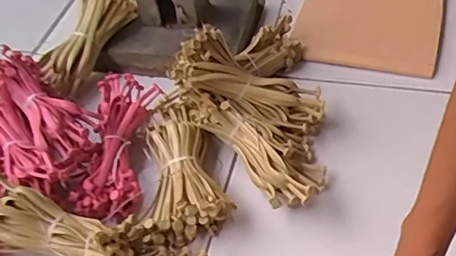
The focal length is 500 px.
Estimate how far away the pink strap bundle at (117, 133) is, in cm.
66.3
